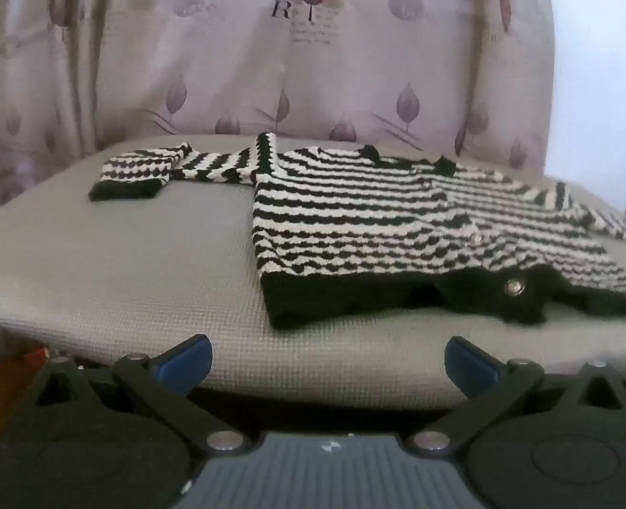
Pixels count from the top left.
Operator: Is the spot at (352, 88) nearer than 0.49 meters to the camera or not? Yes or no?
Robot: no
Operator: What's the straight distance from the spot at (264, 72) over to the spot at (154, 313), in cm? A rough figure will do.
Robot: 62 centimeters
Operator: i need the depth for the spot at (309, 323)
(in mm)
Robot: 241 millimeters
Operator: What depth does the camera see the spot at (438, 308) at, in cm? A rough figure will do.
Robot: 27 centimeters
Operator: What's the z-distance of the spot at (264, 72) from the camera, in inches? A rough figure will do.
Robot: 27 inches
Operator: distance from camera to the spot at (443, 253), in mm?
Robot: 325 millimeters
